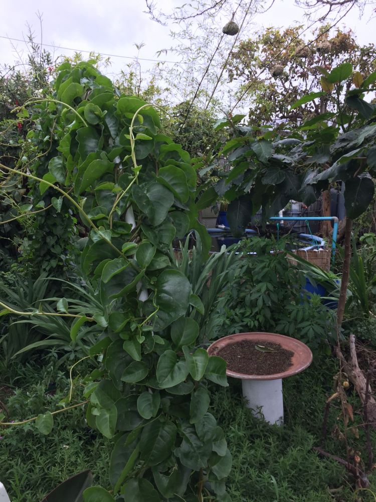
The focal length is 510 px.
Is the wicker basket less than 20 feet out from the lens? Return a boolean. True
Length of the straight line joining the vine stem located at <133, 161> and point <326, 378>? 6.9 feet
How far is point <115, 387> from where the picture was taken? 5.1 feet
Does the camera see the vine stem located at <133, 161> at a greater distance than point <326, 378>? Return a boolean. False
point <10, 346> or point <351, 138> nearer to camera Point <351, 138>
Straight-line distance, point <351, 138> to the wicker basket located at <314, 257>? 6.6 feet
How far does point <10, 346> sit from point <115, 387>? 6.2 feet
